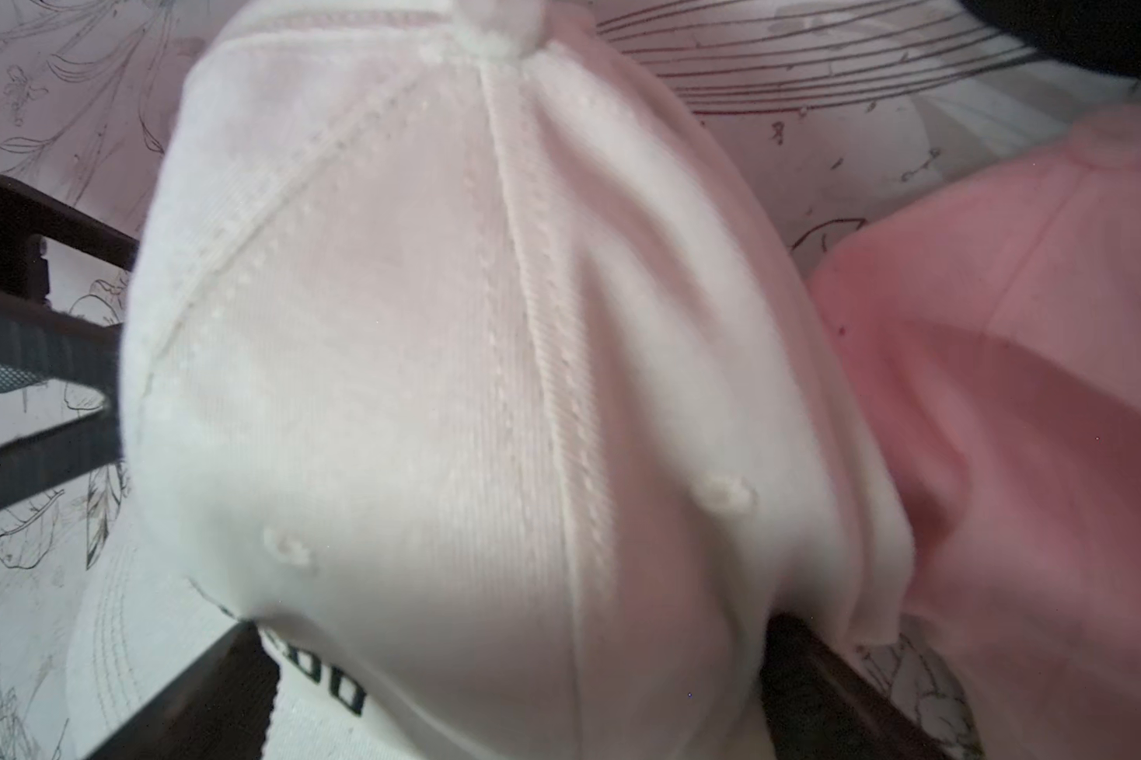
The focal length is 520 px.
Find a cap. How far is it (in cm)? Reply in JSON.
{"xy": [502, 449], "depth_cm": 6.6}
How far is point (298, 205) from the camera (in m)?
0.069
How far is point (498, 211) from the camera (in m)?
0.068
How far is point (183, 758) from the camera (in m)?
0.072
